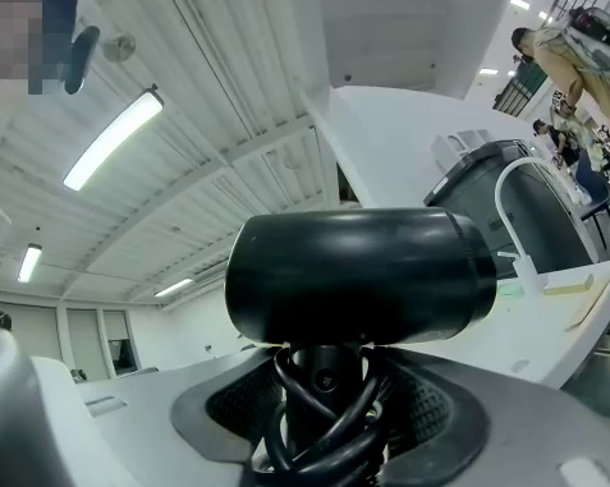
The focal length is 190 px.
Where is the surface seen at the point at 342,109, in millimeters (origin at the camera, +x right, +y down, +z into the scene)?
(276, -1092, 1365)

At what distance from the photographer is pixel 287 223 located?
9.3 cm

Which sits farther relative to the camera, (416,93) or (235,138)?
(416,93)

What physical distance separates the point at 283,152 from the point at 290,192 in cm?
93.0

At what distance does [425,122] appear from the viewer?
2233 mm

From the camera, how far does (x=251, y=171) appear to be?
2.54 m

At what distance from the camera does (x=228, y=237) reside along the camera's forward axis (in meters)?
3.82

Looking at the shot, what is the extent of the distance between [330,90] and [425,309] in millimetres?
1985

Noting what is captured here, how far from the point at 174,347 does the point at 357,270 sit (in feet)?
21.53

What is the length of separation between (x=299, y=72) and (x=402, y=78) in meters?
4.65

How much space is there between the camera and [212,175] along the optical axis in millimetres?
2084

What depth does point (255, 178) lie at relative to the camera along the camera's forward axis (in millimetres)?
2677

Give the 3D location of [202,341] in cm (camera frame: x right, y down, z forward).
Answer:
(-284.5, 264.5, 467.1)

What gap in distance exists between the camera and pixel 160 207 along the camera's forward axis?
2.12 metres

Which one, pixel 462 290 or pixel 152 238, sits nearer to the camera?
pixel 462 290

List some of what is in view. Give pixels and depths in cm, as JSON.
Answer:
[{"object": "hair dryer", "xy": [362, 272], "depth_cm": 7.6}]

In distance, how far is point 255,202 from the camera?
124.64 inches
